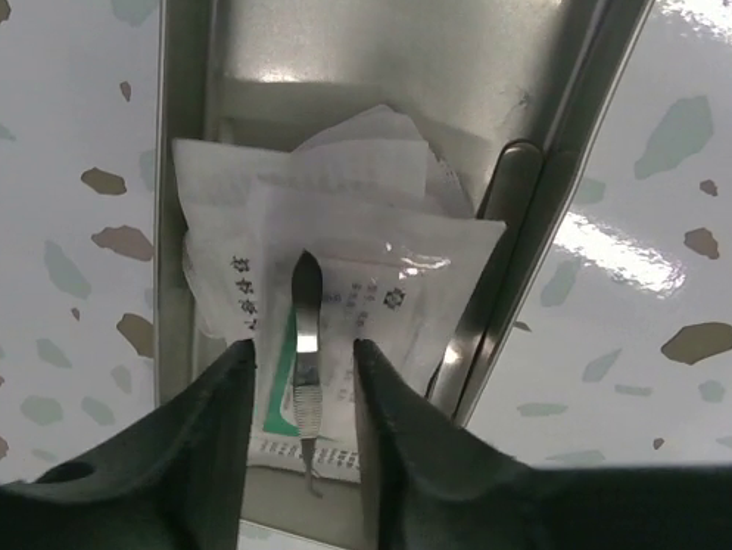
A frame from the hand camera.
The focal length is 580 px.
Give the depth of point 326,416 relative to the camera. ~184mm
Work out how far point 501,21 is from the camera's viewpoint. ~127mm
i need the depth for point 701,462 ~192mm
